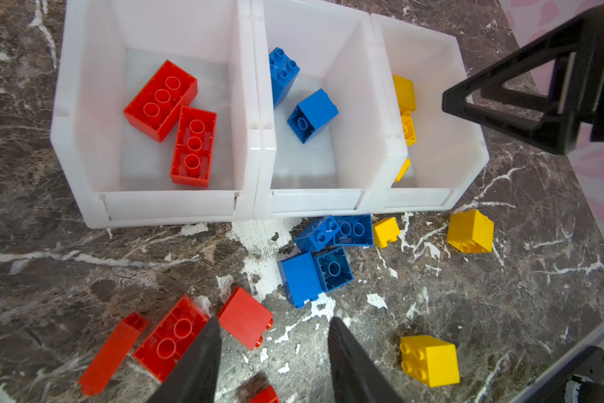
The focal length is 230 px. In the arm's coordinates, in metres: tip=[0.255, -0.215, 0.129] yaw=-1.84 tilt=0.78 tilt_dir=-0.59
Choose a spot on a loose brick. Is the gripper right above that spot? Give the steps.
Loose brick: pixel (245, 316)
Spot straight below the gripper: (234, 298)
Gap right in the image ≈ 0.010 m
Gap up in the image ≈ -0.014 m
Image right, in the arm's axes = (cos(yaw), sin(yaw)) = (cos(-1.84), sin(-1.84)) = (-0.266, -0.964)
Image up, in the arm's axes = (-sin(yaw), cos(yaw)) = (0.964, -0.266)
Move = gap right · image right + gap up · image up = 0.010 · (-0.266, -0.964) + (-0.014) · (0.964, -0.266) = (-0.016, -0.006) m
New position = tip + move = (0.255, -0.215) + (-0.016, -0.006) = (0.239, -0.221) m
Distance to move = √((-0.016)² + (-0.006)²) = 0.017 m
Lined up (within 0.02 m)? 0.017 < 0.02, so yes
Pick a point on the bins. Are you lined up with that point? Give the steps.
Bins: pixel (168, 209)
Spot straight below the gripper: (234, 298)
Gap right in the image ≈ -0.055 m
Gap up in the image ≈ 0.065 m
Image right, in the arm's axes = (cos(yaw), sin(yaw)) = (cos(-1.84), sin(-1.84)) = (-0.266, -0.964)
Image up, in the arm's axes = (-sin(yaw), cos(yaw)) = (0.964, -0.266)
Move = gap right · image right + gap up · image up = -0.055 · (-0.266, -0.964) + 0.065 · (0.964, -0.266) = (0.077, 0.036) m
New position = tip + move = (0.255, -0.215) + (0.077, 0.036) = (0.332, -0.179) m
Distance to move = √(0.077² + 0.036²) = 0.085 m
Lined up (within 0.02 m)? 0.085 ≥ 0.02, so no
